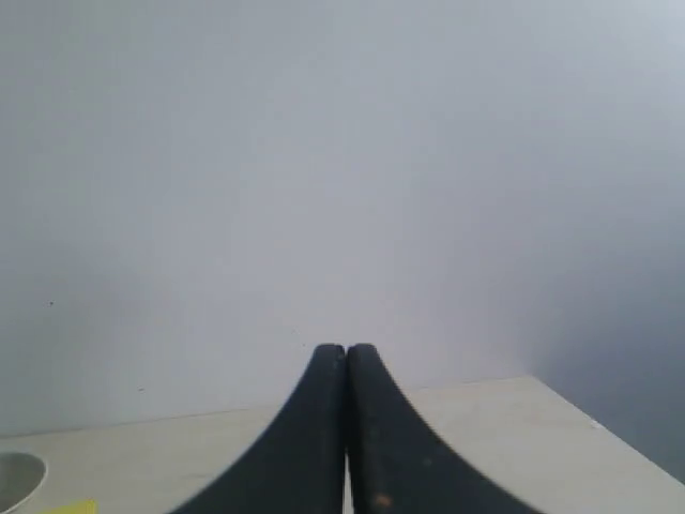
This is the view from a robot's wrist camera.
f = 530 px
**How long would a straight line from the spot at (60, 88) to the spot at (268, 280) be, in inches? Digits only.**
12.5

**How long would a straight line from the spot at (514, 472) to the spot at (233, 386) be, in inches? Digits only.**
13.8

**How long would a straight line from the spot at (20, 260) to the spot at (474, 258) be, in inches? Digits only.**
21.9

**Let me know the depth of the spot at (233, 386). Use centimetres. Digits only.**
68.6

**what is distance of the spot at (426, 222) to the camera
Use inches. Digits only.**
27.0

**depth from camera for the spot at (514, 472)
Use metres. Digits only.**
0.535

